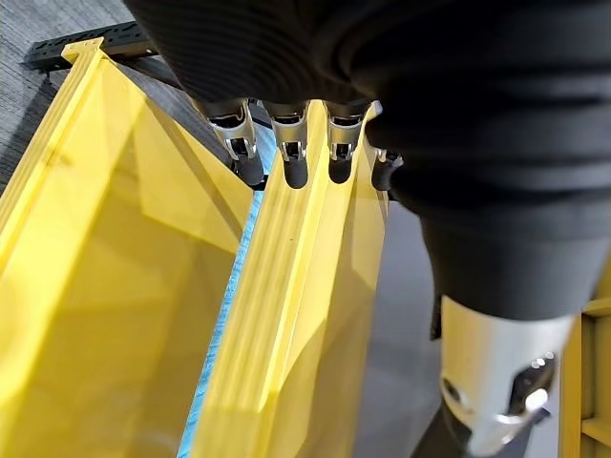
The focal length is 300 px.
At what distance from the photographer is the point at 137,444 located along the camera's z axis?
1.627ft

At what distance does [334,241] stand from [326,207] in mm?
36

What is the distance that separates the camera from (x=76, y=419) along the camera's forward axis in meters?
0.398

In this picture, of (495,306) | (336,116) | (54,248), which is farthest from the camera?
(54,248)

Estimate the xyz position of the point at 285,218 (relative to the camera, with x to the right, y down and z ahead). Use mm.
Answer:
(-18, -18, 200)

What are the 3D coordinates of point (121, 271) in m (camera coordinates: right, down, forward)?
(-0.281, 0.037, 0.443)

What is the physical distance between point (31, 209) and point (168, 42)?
39.3cm

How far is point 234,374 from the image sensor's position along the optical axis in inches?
6.80

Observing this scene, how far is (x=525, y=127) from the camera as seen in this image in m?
0.045

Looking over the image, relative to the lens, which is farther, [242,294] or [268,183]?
[268,183]

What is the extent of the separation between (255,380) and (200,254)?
1.568 ft

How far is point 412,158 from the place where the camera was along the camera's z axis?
60mm

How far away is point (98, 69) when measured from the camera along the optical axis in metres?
0.398

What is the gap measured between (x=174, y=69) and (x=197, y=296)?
0.575m

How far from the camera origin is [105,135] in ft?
1.344

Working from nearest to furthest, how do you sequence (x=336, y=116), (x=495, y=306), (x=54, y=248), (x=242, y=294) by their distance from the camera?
(x=495, y=306) → (x=336, y=116) → (x=242, y=294) → (x=54, y=248)

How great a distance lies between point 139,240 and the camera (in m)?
0.467

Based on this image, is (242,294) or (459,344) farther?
(242,294)

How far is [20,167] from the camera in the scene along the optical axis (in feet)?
1.169

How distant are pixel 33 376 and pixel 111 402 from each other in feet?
0.416

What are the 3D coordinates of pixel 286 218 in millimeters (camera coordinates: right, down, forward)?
(-17, -18, 200)

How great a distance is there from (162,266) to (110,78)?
28.6 cm

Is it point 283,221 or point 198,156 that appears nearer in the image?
point 283,221
